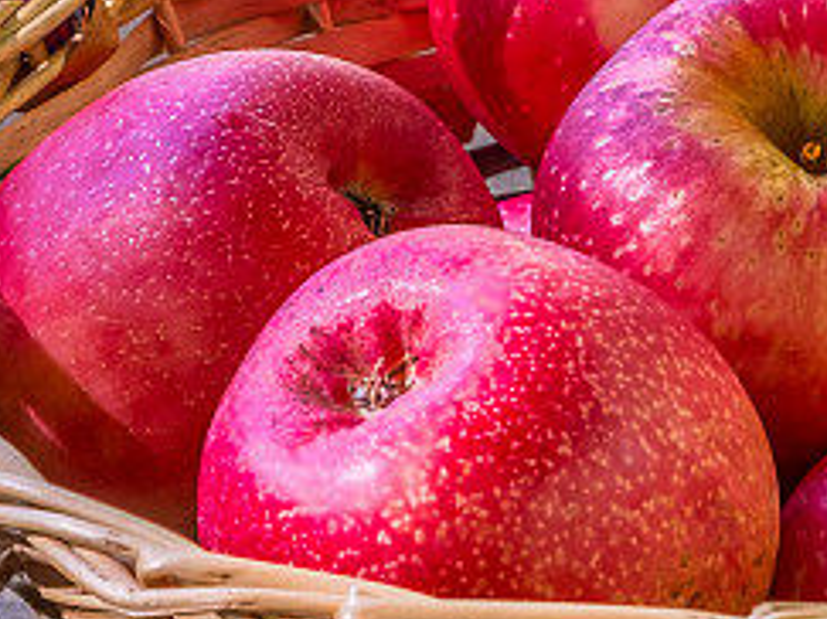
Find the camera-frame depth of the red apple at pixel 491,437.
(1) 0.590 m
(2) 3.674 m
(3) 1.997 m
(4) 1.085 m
(1) 0.590 m
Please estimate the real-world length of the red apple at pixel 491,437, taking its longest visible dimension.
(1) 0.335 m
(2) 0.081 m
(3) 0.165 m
(2) 0.081 m
